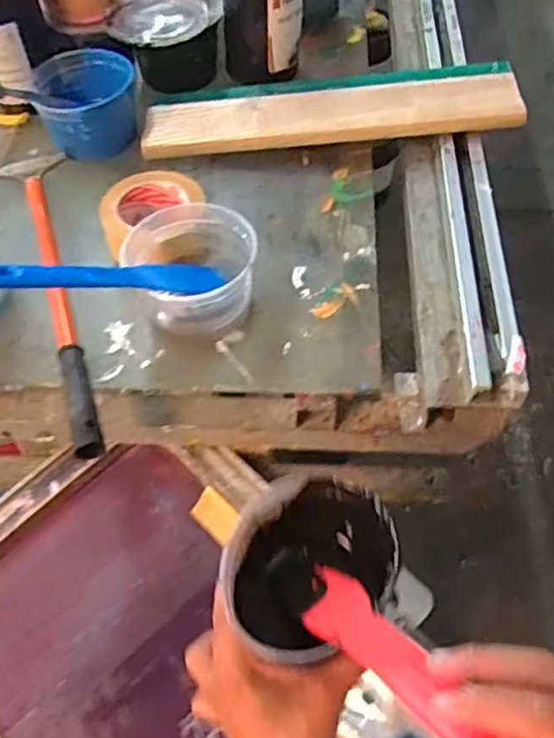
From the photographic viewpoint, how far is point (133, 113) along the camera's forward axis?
33.89 inches

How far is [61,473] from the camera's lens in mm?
702

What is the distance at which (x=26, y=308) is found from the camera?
0.721 meters

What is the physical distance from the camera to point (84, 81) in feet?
2.796

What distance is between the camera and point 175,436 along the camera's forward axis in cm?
68.7

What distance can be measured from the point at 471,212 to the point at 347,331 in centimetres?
20.5

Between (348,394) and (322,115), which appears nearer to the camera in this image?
(348,394)

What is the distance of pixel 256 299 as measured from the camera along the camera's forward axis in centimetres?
70.5

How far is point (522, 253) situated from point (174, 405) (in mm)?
1417

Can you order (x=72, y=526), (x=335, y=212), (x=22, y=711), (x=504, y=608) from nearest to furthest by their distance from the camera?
1. (x=22, y=711)
2. (x=72, y=526)
3. (x=335, y=212)
4. (x=504, y=608)

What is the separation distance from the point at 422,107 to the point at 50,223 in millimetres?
458

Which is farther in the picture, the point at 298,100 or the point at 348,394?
the point at 298,100

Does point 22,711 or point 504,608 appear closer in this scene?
point 22,711

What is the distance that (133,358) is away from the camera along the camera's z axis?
2.178 feet

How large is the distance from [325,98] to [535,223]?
3.811 feet

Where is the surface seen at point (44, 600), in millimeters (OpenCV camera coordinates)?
(-232, 231, 650)

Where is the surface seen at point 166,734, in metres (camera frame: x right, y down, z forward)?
(-0.102, 0.335, 0.591)

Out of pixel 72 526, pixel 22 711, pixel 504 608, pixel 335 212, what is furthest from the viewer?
pixel 504 608

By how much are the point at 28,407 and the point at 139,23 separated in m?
0.513

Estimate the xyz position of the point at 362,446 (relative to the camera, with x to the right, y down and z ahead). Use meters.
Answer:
(0.088, 0.081, 0.684)

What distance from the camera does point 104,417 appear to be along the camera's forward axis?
0.700m

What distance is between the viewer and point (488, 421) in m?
0.658

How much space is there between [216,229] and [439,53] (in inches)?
17.90
